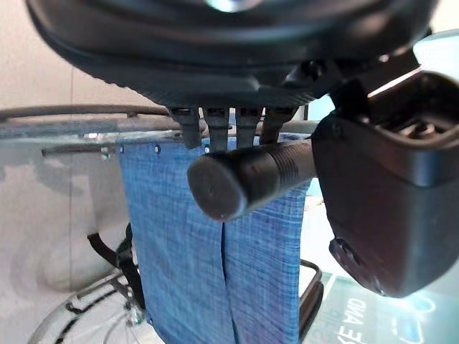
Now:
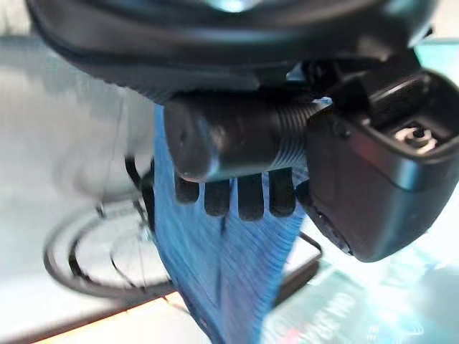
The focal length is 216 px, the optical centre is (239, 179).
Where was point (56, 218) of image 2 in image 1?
[26, 332]
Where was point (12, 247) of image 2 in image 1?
out of view
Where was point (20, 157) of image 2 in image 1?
out of view
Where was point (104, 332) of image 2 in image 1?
out of view
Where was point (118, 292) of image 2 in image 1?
out of view
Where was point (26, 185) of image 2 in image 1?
out of view
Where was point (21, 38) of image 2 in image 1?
out of view
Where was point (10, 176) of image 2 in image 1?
out of view
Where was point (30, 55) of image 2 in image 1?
out of view
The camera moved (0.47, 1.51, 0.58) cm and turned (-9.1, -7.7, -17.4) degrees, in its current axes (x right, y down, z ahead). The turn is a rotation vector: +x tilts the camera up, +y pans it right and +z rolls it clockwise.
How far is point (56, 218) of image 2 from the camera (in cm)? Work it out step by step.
In image 1: (26, 332)
Lens distortion: too large to triangulate
Depth by eye: about 65.6 cm
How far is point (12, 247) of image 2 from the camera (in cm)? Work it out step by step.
In image 1: out of view, so can't triangulate
Depth by eye: about 60.6 cm
